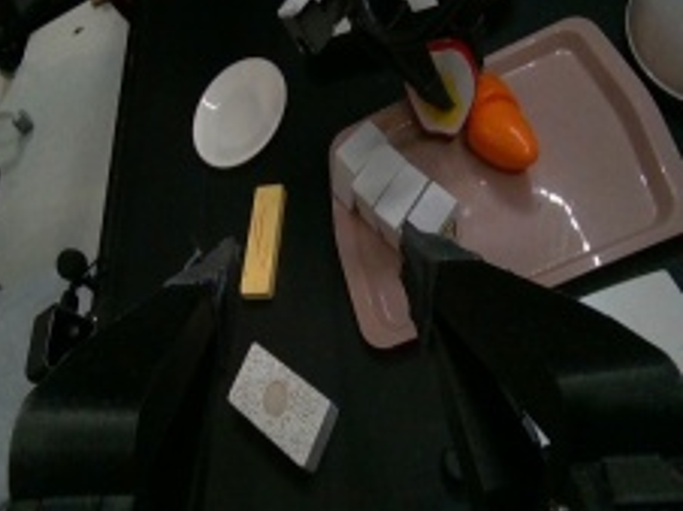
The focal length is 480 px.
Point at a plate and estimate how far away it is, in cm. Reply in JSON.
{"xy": [575, 192], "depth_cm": 34.4}
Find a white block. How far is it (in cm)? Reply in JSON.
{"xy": [285, 403], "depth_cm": 34.7}
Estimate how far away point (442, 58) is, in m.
0.355
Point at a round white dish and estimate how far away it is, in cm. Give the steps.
Pixel: (234, 113)
Edges: (240, 61), (240, 164)
Apparent size = 164 - 61 = 103 px
Real size ≈ 10.7 cm
Depth = focal length × real size / apparent size = 480 × 10.7 / 103 = 49.9 cm
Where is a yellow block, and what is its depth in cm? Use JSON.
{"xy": [261, 237], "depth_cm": 43.1}
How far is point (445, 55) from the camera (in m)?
0.353
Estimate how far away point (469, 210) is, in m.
0.372
